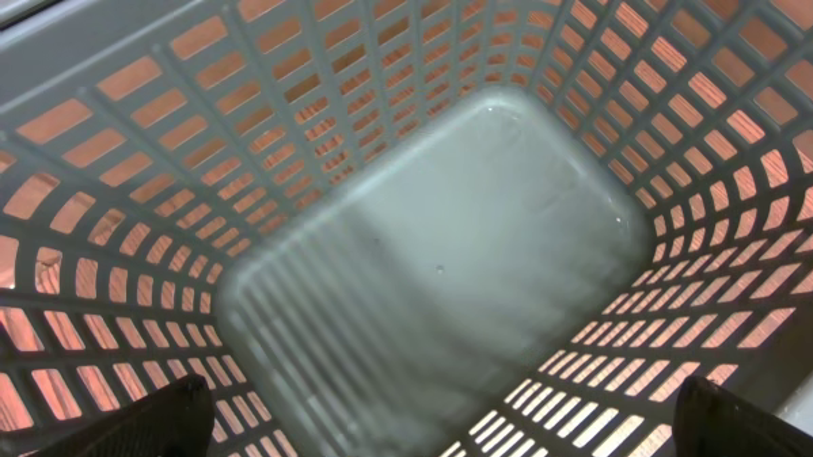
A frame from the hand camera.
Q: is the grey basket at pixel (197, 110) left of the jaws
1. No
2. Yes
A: 2. Yes
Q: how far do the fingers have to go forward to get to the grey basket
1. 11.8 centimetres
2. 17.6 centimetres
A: 2. 17.6 centimetres
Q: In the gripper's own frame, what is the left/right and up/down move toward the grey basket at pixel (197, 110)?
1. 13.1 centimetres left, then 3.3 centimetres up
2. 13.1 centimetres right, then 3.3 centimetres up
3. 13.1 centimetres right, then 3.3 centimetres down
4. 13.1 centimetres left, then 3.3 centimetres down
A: 1. 13.1 centimetres left, then 3.3 centimetres up
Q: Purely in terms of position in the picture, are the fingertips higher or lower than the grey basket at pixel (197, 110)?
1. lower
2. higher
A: 1. lower
